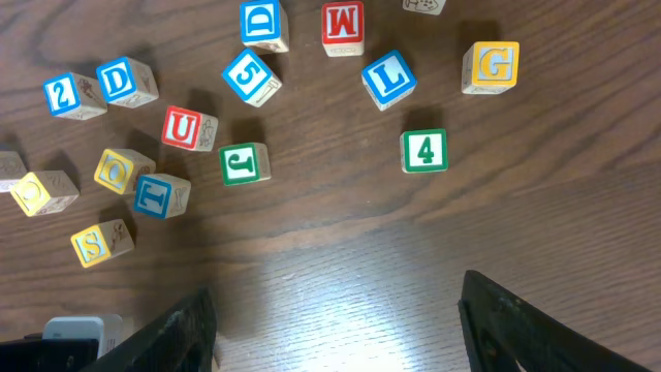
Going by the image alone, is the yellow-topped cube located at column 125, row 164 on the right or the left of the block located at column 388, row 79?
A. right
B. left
B
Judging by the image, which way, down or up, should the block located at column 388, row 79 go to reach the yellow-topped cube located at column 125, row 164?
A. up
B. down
B
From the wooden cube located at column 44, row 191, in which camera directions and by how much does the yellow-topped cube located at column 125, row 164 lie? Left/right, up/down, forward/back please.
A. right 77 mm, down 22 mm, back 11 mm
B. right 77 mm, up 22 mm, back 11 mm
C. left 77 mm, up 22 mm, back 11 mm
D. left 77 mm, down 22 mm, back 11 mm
B
